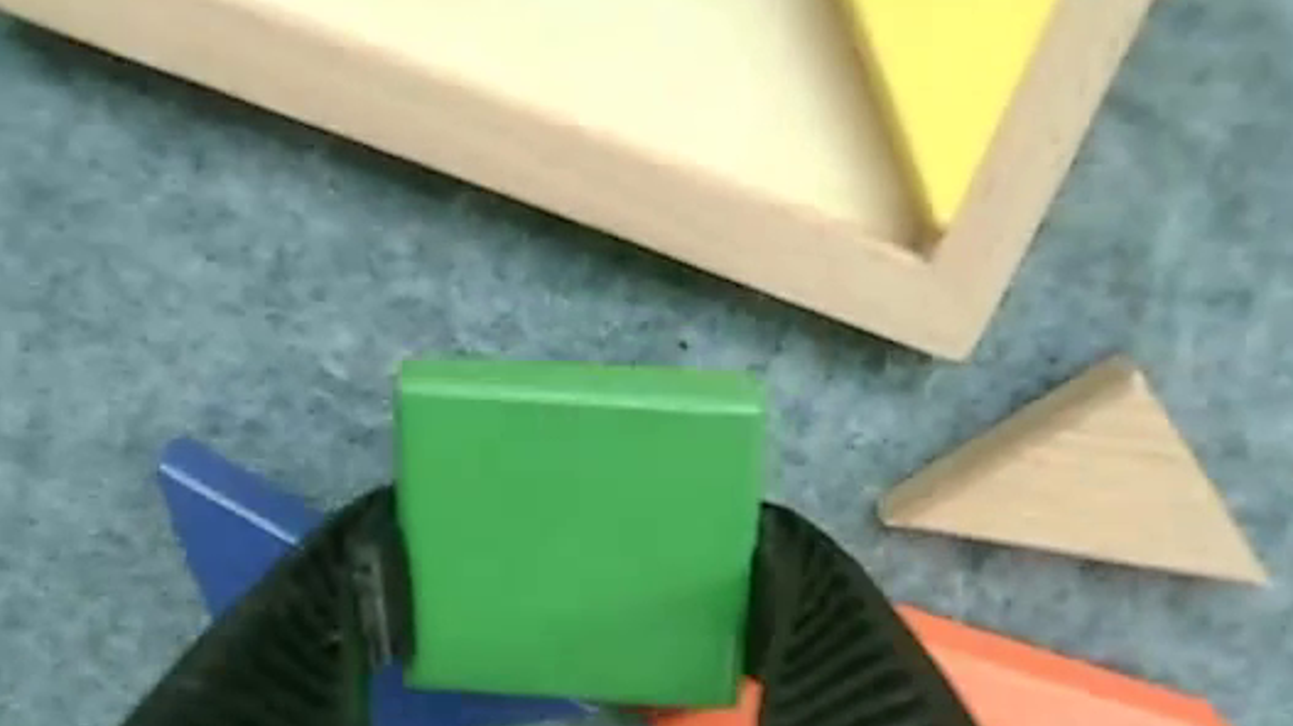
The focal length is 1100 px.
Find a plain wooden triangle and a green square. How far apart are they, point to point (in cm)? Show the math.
Plain wooden triangle: pixel (1080, 481), depth: about 13.2 cm
Green square: pixel (580, 523), depth: about 11.5 cm
Difference across the image: about 5.9 cm
Depth difference = 13.2 - 11.5 = 1.7 cm
Total distance = sqrt(difference across the image^2 + depth difference^2) = sqrt(5.9^2 + 1.7^2) = 6.1 cm
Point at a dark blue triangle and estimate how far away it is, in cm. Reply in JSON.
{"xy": [253, 518], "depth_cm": 13.9}
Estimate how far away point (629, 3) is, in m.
0.124
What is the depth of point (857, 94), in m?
0.124
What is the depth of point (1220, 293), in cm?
13.3
